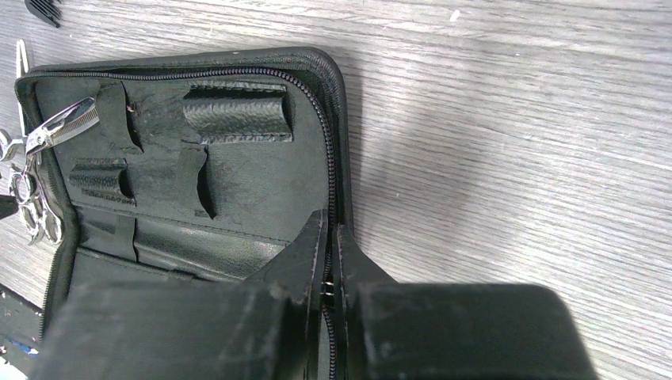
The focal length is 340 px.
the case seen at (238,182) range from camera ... 0.17 m
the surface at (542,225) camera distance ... 0.13 m
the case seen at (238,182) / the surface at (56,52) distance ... 0.16 m
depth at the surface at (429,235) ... 0.15 m
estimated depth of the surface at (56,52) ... 0.21 m
